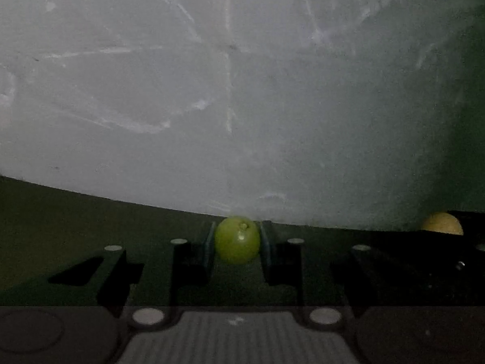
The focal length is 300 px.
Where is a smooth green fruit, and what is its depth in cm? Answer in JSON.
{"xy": [237, 234], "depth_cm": 14.1}
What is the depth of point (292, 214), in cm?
21.8
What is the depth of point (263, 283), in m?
0.192
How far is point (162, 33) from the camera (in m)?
0.146
